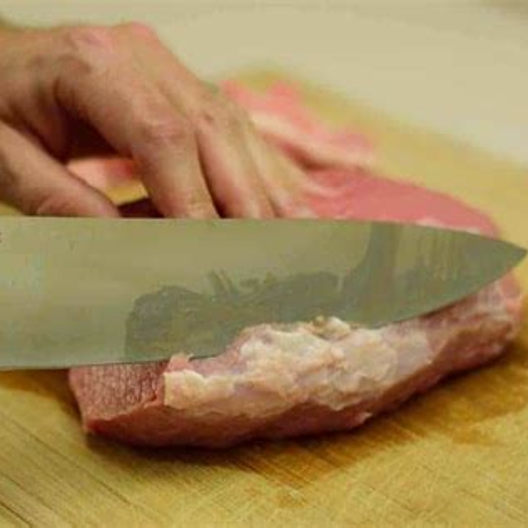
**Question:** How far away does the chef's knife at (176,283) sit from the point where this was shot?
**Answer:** 65.8 centimetres

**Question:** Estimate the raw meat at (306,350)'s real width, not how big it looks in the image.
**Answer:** 12.7 centimetres

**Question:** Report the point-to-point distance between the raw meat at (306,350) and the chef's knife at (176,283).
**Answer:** 5.3 centimetres

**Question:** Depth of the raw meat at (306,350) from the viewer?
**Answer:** 66.9 centimetres

